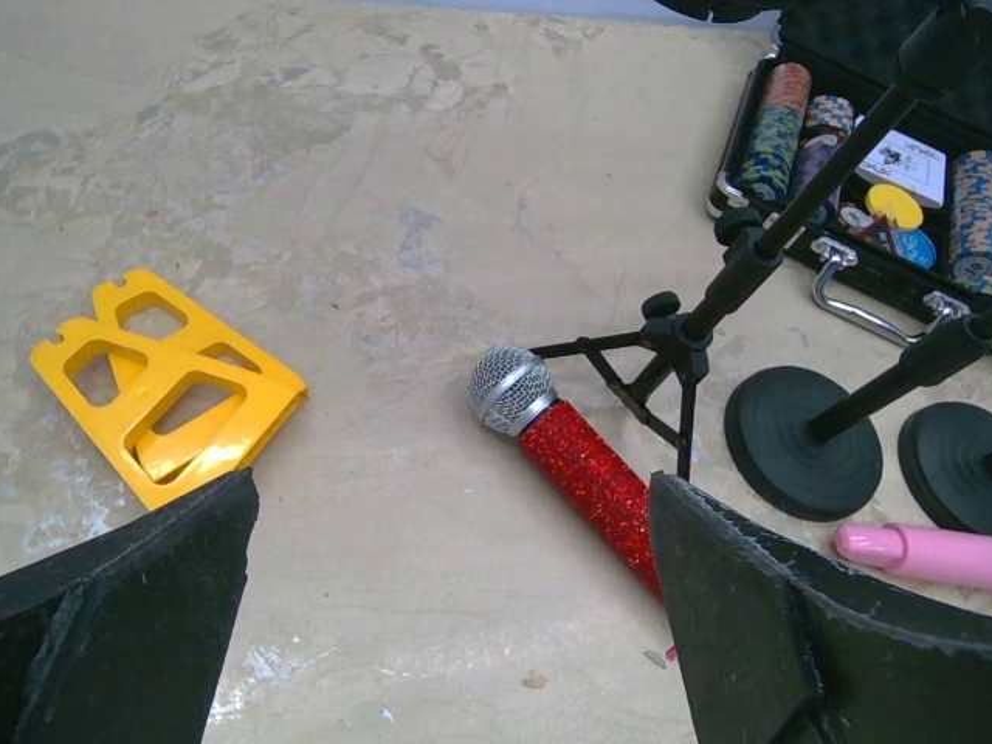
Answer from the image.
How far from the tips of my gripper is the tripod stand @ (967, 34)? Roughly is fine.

21 cm

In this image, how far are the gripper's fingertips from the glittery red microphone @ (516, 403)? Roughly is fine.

23 cm

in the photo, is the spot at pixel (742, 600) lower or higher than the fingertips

lower

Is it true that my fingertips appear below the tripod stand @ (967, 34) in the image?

yes

